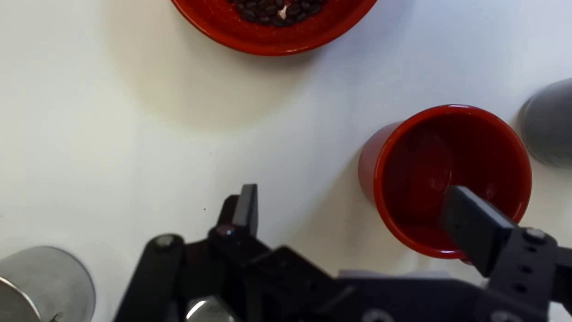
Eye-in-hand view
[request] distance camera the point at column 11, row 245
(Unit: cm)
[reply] ~29.9 centimeters.
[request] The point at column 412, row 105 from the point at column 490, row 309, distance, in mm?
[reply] ~224 millimeters.
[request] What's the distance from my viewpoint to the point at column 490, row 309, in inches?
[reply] ~3.0 inches.
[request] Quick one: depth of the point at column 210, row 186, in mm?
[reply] ~288 millimeters.
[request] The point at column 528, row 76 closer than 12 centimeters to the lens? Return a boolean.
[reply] False
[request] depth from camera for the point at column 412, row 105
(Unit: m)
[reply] ~0.277 meters.
